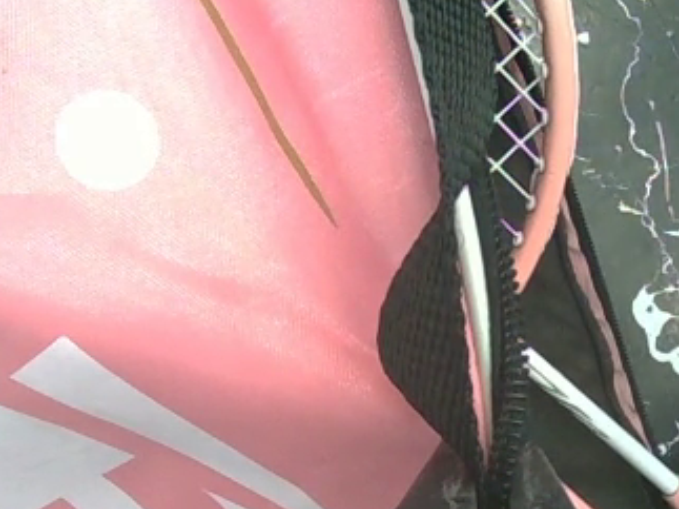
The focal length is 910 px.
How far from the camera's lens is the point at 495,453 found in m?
0.119

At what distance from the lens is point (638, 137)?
1.044ft

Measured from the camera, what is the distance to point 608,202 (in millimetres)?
317

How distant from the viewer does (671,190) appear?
0.319 m

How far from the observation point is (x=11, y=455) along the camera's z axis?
0.688ft

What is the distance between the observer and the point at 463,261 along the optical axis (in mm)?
119

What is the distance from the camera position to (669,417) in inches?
12.48
